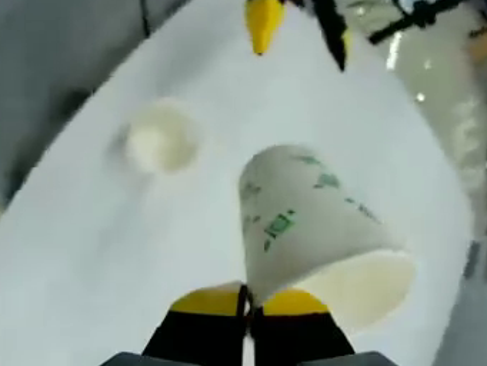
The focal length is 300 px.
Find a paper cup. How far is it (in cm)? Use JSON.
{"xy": [162, 143], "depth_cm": 28.8}
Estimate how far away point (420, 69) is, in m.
2.766
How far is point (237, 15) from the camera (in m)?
0.480
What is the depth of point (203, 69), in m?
0.427
